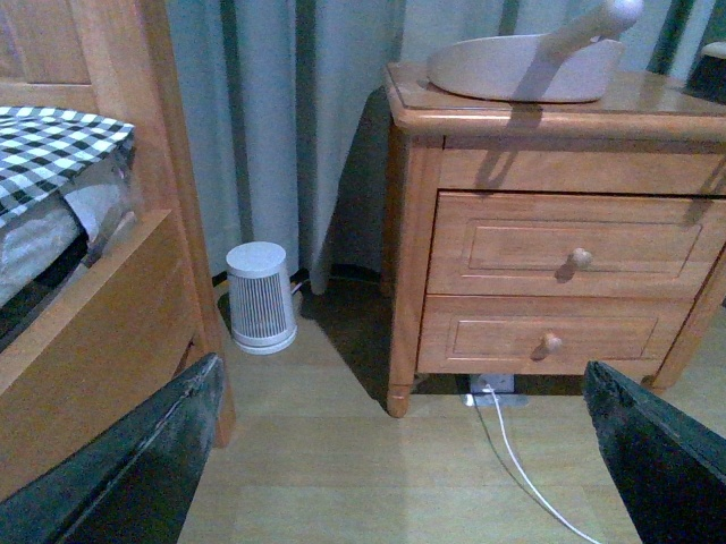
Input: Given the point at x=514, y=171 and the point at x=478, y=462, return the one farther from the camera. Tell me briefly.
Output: It's the point at x=478, y=462.
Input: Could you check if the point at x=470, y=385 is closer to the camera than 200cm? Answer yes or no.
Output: yes
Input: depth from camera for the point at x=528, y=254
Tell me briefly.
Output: I'd say 58.2cm.
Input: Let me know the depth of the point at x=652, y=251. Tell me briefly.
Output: Roughly 57.4cm.
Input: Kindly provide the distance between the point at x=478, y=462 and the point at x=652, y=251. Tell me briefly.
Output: approx 39.2cm
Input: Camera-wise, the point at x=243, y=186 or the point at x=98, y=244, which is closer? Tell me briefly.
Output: The point at x=98, y=244 is nearer.
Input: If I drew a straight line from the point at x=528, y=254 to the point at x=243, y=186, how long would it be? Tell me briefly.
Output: Somewhere around 54.8cm.
